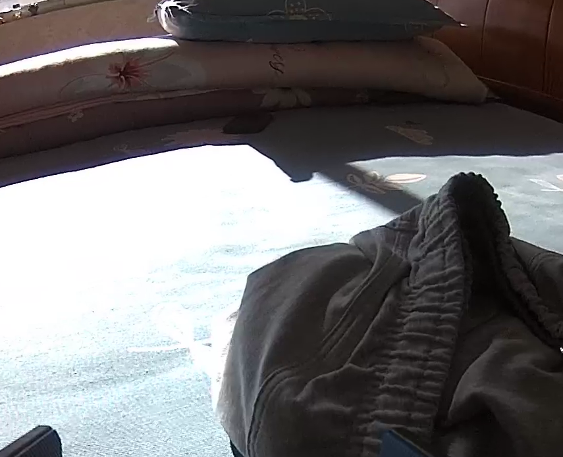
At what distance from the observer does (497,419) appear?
17.8cm

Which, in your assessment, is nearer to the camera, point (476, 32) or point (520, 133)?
point (520, 133)

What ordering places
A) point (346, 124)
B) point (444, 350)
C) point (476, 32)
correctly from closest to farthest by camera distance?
1. point (444, 350)
2. point (346, 124)
3. point (476, 32)

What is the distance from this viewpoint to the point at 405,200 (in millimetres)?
594

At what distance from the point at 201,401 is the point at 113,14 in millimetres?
2388

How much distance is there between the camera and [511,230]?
0.521 meters

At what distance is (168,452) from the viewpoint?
0.854 feet

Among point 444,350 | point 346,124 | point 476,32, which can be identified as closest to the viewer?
point 444,350

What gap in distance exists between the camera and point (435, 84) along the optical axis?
1161 mm

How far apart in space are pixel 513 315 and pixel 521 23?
1.275 meters

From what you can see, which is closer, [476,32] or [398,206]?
[398,206]

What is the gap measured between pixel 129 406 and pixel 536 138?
0.952 m

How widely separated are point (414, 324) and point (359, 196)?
0.383 meters

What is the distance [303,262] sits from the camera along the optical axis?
28.7cm

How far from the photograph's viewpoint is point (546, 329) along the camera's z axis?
8.83 inches

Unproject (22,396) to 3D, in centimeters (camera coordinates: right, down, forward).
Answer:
(-18.2, 11.4, 29.8)

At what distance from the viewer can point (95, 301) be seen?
0.407 metres

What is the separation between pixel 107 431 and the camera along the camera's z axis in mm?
273

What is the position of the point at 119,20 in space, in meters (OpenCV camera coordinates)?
(-0.768, -1.078, 2.229)

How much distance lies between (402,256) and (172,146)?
0.644m

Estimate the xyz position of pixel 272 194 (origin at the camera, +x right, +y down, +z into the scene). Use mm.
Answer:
(-11, -43, 617)

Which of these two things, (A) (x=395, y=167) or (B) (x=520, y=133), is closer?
(A) (x=395, y=167)

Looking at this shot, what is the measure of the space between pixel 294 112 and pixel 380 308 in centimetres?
88.4
